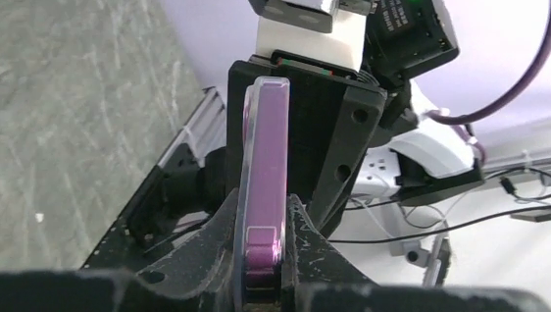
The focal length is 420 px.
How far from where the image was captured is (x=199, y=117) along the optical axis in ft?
2.51

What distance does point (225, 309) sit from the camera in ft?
0.26

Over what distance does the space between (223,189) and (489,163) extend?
54.1cm

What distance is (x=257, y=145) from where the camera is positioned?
0.11m

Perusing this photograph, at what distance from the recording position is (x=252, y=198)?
0.10 meters

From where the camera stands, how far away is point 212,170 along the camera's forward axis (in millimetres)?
565

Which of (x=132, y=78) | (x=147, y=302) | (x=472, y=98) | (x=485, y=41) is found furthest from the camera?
(x=472, y=98)

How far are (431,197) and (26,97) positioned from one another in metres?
0.49

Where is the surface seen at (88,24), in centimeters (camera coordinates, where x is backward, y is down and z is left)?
(-55.1, -17.1, 24.2)

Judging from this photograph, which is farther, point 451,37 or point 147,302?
point 451,37

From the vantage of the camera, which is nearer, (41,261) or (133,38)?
(41,261)

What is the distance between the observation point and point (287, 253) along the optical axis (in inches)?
3.57

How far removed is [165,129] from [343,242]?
1.821 ft

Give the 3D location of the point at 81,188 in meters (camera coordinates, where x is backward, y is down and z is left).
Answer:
(-0.485, 0.037, 0.219)

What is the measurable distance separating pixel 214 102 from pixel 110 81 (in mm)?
283

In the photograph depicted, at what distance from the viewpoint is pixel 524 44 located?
0.74 metres

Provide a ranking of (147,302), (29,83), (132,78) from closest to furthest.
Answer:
(147,302) < (29,83) < (132,78)

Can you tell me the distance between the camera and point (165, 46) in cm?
71.1

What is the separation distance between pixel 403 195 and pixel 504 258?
73.0 cm

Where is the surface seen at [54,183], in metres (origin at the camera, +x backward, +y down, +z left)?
(-0.453, 0.030, 0.234)

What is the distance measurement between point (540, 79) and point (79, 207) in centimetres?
80.6

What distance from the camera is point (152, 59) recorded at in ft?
2.20

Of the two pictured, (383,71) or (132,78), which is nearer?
(383,71)
